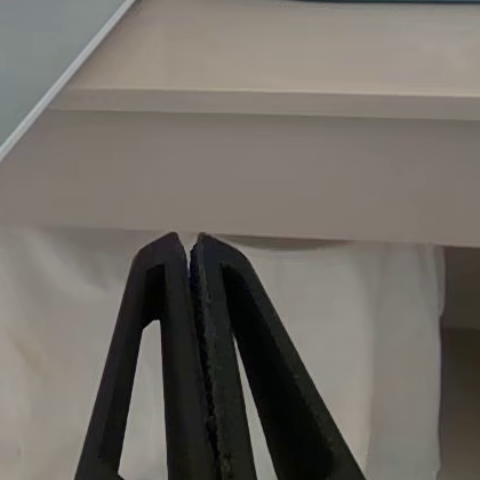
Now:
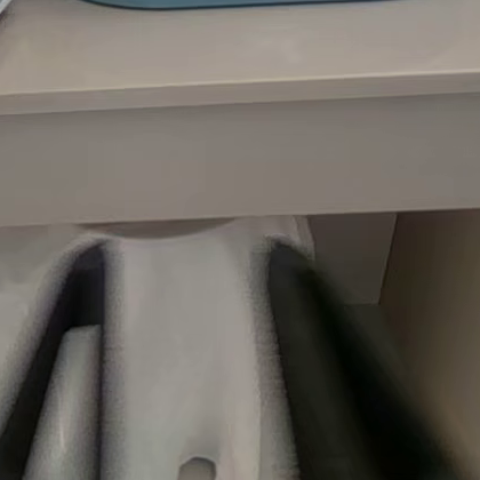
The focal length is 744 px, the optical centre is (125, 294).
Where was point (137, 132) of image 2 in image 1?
[282, 140]
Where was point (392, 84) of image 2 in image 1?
out of view
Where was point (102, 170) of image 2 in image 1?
[236, 179]
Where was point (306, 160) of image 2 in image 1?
[473, 186]
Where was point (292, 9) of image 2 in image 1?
[467, 9]
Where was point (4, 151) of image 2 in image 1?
[130, 149]
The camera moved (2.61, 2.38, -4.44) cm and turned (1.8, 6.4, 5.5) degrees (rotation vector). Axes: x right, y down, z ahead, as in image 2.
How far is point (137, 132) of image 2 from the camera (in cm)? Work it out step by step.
In image 1: (282, 140)
Lens distortion: small
Without the rotation = (282, 140) rotated by (-1.8, -6.4, -5.5) degrees = (182, 156)
Parallax in x = 182 - 137 = 45 px
Pixels from centre = 182 - 125 = 57 px
Depth = (focal length × move right - pixels from centre × move ahead) / parallax = (744 × 2.61 - 57 × (-4.44)) / 45 = (1941.84 - (-253.08)) / 45 = 2194.92 / 45 = 48.8 cm
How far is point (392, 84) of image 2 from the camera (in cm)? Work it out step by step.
In image 1: out of view, so can't triangulate
Depth ≈ 45.6 cm
